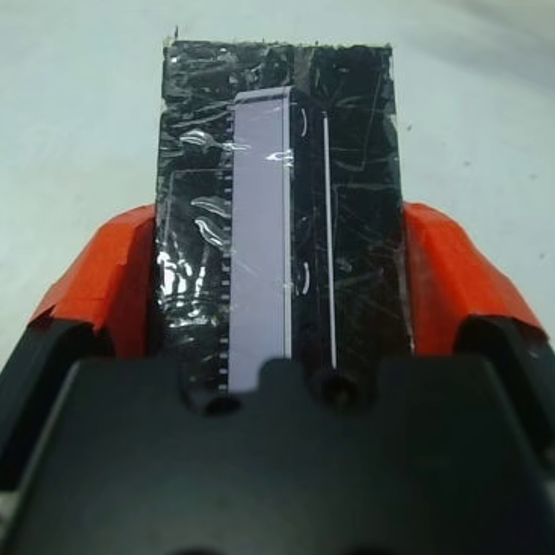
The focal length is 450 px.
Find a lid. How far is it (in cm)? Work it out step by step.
Position in the image: (278, 225)
Opposite edges: (156, 225), (401, 212)
Size in pixels = sqrt((401 - 156)^2 + (225 - 212)^2) = 245 px
True size: about 6.0 cm
Distance = focal length * true size / size in pixels = 450 * 6.0 / 245 = 11.0 cm
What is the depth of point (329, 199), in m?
0.11
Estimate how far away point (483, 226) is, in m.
0.19
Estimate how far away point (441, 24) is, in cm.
28.6
